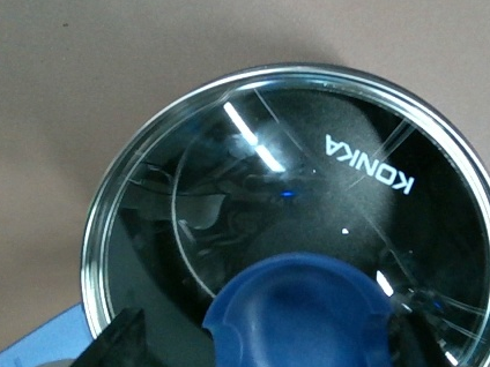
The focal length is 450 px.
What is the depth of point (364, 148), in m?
0.205
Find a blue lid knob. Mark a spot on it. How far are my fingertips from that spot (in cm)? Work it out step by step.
Where the fingertips would meet: at (273, 340), depth ≈ 16.4 cm
Blue lid knob: at (298, 339), depth ≈ 15.0 cm
Forward = object depth - fingertip depth = 15.0 - 16.4 = -1.4 cm
Right of the fingertips ≈ 0.9 cm
Down from the fingertips ≈ -0.6 cm
Straight-line distance = sqrt(forward^2 + right^2 + down^2) = sqrt((-1.4)^2 + 0.9^2 + (-0.6)^2) = 1.8 cm
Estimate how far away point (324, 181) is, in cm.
21.8
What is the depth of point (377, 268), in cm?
22.2
